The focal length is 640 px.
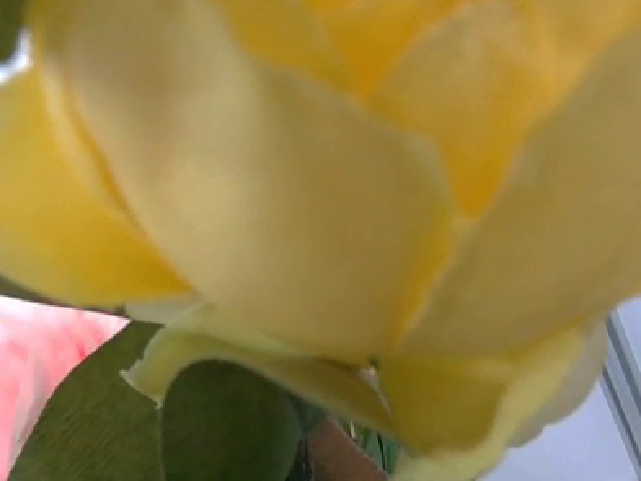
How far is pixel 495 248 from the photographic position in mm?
65

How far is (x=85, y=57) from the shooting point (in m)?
0.062

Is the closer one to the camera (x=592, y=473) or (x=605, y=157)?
(x=605, y=157)

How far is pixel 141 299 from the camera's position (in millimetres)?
73

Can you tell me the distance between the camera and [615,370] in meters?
0.664

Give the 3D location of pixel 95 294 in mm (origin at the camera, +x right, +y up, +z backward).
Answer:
(-26, -6, -73)

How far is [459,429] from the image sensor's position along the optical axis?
0.071 m

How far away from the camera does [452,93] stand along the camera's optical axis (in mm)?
63

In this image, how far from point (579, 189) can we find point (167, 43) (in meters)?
0.042

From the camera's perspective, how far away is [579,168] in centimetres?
6.3

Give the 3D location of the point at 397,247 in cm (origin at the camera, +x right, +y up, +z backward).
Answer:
(0.8, -0.1, -6.6)

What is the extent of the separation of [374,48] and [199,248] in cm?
2.7

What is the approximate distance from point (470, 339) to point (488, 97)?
26mm

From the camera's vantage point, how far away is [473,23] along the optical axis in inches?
2.50

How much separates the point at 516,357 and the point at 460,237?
0.018m

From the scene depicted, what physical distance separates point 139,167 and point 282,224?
0.052ft

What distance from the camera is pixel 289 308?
7.0 centimetres

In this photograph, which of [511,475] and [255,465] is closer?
[255,465]

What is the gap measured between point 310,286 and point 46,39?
1.41 inches

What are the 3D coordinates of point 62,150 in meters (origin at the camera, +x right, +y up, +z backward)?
(-0.027, 0.009, -0.068)

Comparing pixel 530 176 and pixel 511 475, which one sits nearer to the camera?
pixel 530 176
